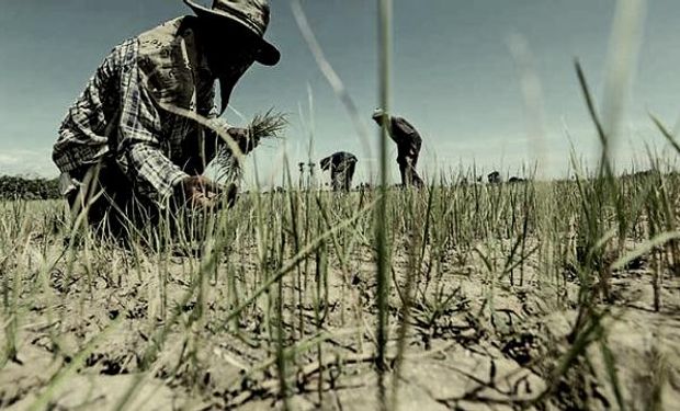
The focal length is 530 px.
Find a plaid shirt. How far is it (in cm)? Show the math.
Position in the image: (138, 112)
Edge pixels: (77, 173), (193, 18)
Span in pixels = sqrt((193 - 77)**2 + (173 - 18)**2) = 194 px
Real span ~ 76.4 cm
Distance = focal length * real span / span in pixels = 530 * 76.4 / 194 = 208.7 cm
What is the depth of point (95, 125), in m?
2.234
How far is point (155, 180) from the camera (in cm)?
192.0
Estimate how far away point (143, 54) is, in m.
2.035
